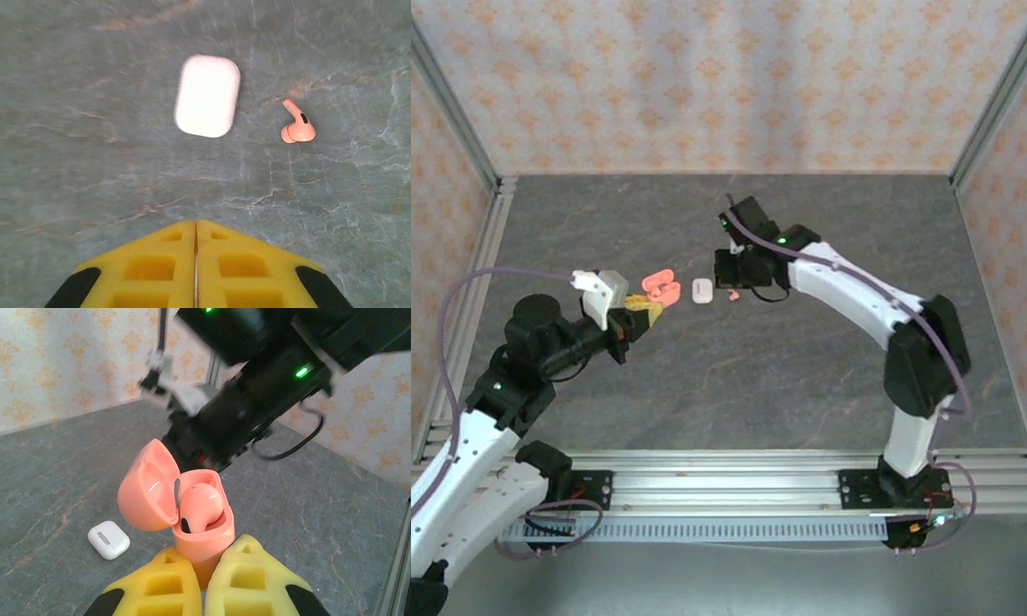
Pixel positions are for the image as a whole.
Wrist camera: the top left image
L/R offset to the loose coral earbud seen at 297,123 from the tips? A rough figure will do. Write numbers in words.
right: seven centimetres
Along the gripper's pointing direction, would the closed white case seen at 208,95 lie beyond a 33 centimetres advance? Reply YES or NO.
NO
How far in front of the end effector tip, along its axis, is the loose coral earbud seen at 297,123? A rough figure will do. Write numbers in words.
eleven centimetres
